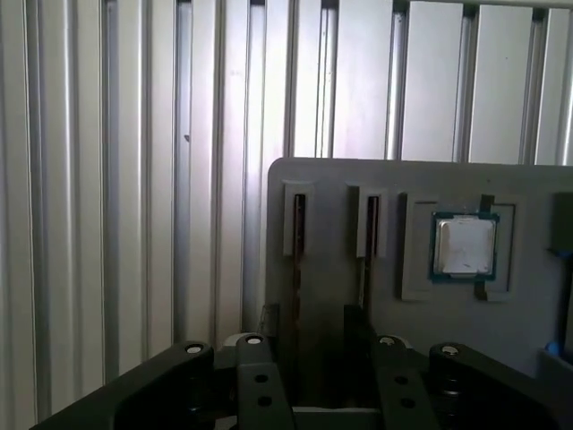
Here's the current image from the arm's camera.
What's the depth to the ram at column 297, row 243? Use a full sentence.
Looking through the camera, the ram at column 297, row 243 is about 174 mm away.

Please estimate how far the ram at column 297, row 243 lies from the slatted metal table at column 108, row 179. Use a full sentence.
A string stretched from the ram at column 297, row 243 to the slatted metal table at column 108, row 179 would measure 113 mm.

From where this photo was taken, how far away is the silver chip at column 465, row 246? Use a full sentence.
The silver chip at column 465, row 246 appears at a camera distance of 185 mm.

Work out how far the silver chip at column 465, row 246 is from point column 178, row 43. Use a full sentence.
Taking depth into account, the silver chip at column 465, row 246 and point column 178, row 43 are 189 mm apart.

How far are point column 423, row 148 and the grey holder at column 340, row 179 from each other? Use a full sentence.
Point column 423, row 148 and the grey holder at column 340, row 179 are 53 mm apart.

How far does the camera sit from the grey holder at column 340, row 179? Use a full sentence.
The camera is separated from the grey holder at column 340, row 179 by 190 mm.

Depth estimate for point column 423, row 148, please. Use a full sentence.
From where the picture was taken, point column 423, row 148 is about 199 mm away.

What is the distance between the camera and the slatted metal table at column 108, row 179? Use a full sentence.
The slatted metal table at column 108, row 179 is at a depth of 197 mm.

